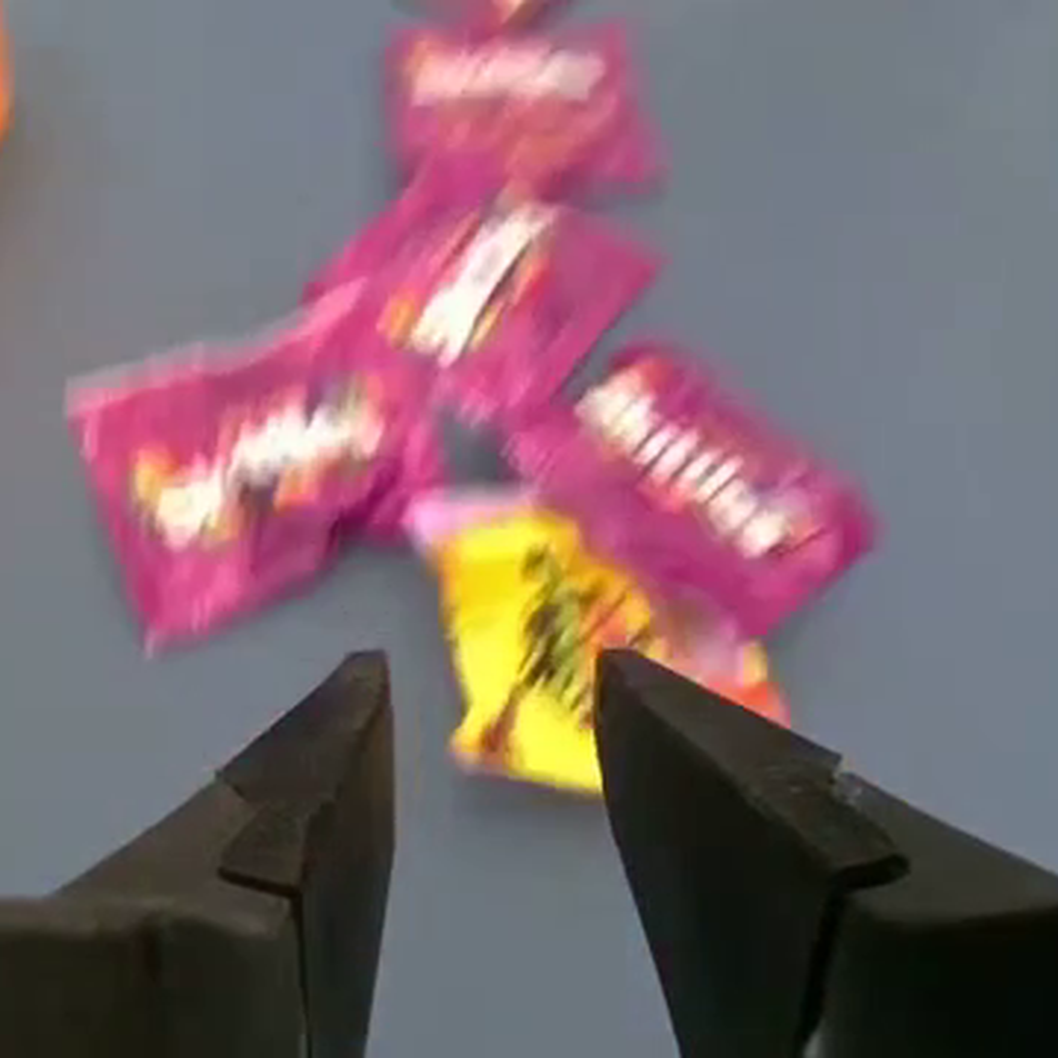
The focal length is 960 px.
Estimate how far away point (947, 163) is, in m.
0.307
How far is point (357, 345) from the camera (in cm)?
24.7
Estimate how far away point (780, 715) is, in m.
0.208
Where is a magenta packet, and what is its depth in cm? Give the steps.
Pixel: (700, 498)
Endpoints: (577, 402), (822, 590)
Span in the image = √((822 − 577)² + (590 − 402)²) = 309 px
Actual span ≈ 7.3 cm
Distance = focal length × actual span / span in the image = 960 × 7.3 / 309 = 22.7 cm
